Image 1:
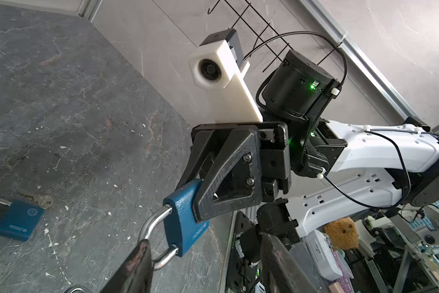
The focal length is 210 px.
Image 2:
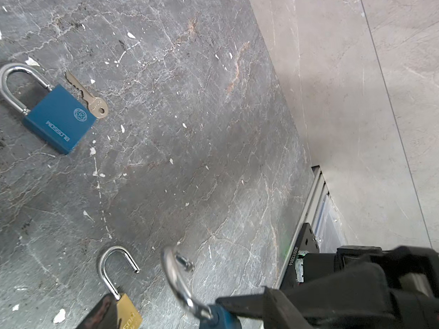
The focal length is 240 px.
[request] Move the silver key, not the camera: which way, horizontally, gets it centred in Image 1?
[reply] right
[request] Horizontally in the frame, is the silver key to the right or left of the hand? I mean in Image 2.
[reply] left
